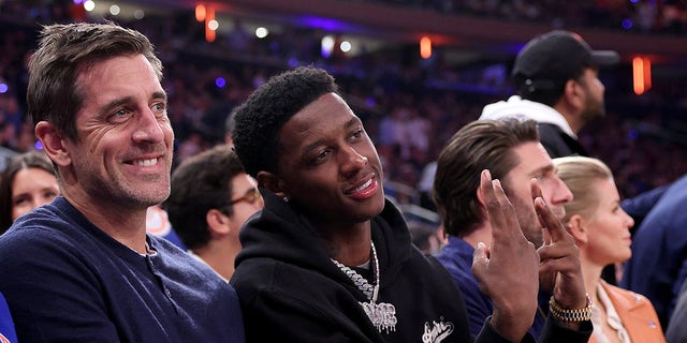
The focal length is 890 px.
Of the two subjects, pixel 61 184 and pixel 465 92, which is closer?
pixel 61 184

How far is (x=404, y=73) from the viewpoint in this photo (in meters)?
17.6

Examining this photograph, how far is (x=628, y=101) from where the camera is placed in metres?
18.8

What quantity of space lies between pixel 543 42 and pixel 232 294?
2275mm

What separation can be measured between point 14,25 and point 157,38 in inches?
89.5

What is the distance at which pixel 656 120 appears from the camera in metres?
18.5

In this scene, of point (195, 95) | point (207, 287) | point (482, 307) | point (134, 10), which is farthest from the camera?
point (134, 10)

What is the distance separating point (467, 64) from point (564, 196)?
18.7 meters

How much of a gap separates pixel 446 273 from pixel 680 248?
165cm

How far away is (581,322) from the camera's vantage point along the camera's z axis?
1972 mm

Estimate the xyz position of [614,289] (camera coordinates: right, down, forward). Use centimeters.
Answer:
(85, 37, 279)

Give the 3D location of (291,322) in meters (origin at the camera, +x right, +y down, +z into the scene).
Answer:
(-0.10, 0.30, 1.76)

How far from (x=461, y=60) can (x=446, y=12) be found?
292 cm

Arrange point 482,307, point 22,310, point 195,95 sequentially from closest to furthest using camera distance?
point 22,310
point 482,307
point 195,95

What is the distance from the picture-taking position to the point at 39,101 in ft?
5.66

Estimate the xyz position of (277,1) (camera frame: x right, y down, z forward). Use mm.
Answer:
(-1203, -3101, 16172)

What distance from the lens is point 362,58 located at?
17703mm

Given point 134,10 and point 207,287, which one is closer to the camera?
point 207,287

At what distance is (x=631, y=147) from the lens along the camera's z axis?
56.0ft

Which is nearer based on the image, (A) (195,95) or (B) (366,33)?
(A) (195,95)

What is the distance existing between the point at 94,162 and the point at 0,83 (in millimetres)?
9498

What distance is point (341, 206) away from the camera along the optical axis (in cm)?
186

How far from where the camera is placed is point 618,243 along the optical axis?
9.00 ft
